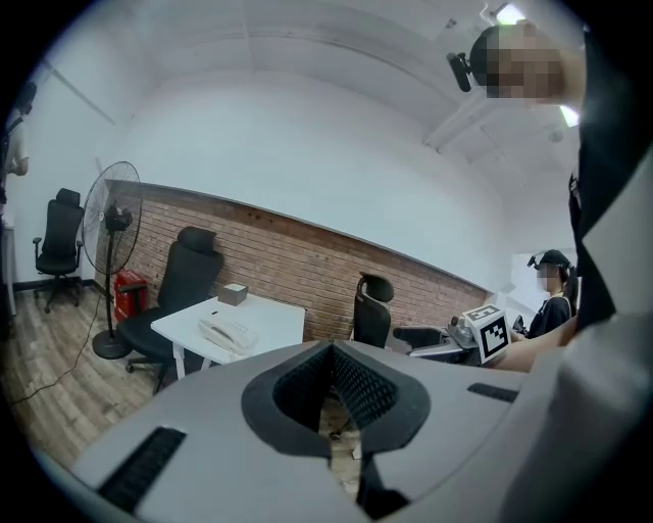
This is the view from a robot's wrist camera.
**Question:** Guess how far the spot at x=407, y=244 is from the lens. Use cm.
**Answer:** approx. 128.3 centimetres

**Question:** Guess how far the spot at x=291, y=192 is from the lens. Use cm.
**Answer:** approx. 109.4 centimetres

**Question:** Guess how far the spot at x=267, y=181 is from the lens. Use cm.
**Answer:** approx. 105.8 centimetres

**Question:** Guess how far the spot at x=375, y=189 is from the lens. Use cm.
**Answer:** approx. 121.5 centimetres

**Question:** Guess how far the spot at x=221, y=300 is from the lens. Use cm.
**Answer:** approx. 81.5 centimetres

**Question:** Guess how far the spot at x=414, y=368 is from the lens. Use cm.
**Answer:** approx. 6.8 centimetres

